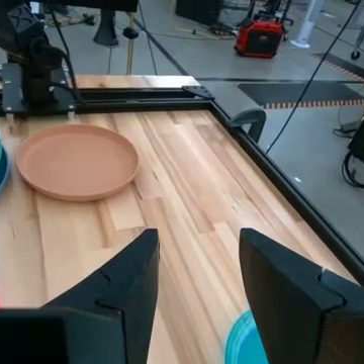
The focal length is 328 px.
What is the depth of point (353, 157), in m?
2.330
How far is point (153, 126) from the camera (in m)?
0.658
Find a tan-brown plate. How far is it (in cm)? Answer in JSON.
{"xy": [79, 161], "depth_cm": 53.4}
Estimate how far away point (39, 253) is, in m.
0.391
